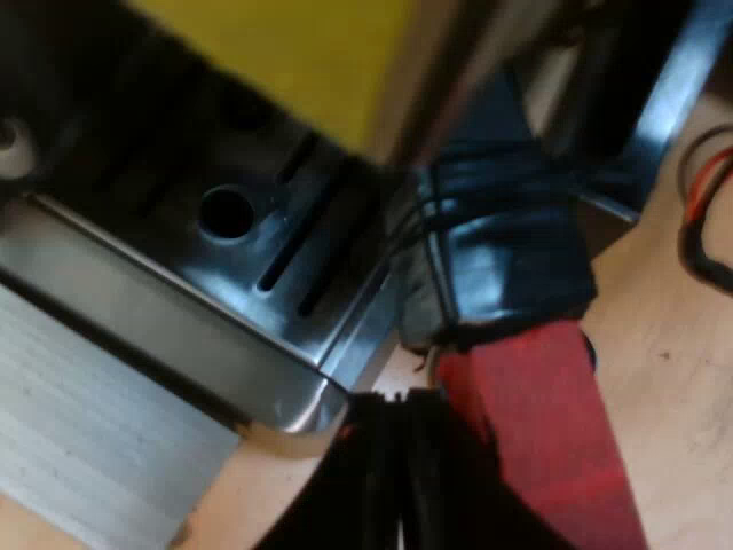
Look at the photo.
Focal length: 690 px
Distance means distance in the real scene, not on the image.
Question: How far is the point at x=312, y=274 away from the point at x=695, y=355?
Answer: about 8 inches

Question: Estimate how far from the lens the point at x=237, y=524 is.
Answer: about 10 inches

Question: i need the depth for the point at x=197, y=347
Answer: about 9 inches

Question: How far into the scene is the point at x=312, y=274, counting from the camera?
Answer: about 9 inches

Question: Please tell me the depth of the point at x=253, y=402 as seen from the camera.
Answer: about 9 inches

